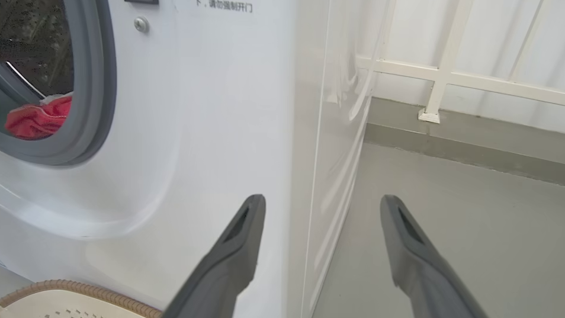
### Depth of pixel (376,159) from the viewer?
roughly 918 mm

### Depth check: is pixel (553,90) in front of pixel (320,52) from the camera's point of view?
no

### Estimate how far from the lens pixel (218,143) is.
roughly 179 mm

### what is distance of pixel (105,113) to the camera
roughly 236 mm

